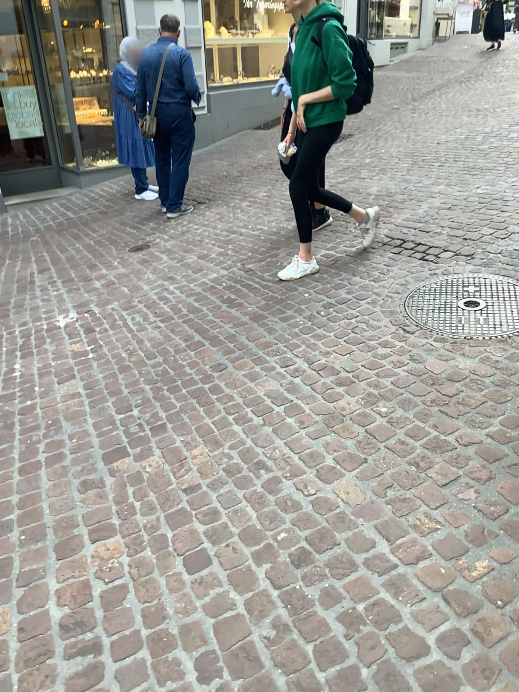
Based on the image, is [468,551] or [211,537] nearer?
[468,551]

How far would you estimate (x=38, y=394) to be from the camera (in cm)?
284

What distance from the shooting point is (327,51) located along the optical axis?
319 cm

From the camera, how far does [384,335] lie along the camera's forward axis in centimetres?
295

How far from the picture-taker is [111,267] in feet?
14.4

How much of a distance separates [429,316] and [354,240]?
1218 millimetres

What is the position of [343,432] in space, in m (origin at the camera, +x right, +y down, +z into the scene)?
(0.34, 0.37, 2.29)

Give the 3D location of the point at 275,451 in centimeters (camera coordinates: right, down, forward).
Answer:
(7, 44, 223)

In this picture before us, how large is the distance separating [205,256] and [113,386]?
172 cm

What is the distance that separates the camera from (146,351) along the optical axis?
10.1ft

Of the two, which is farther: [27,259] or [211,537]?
[27,259]

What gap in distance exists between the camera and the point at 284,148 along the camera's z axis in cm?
350

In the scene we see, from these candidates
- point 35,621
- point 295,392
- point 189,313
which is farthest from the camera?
point 189,313

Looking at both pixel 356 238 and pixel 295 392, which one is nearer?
pixel 295 392

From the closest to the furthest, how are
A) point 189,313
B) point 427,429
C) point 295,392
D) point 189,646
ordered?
point 189,646
point 427,429
point 295,392
point 189,313

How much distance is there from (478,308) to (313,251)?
131cm

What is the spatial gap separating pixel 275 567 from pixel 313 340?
1430 mm

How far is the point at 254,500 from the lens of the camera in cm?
201

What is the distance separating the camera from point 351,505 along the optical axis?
1.94 meters

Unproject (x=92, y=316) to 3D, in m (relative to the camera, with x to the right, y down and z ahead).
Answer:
(-1.05, -0.14, 3.62)

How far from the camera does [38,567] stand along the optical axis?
1.85m

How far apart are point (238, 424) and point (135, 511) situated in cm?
57

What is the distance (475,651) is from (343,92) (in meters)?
2.87
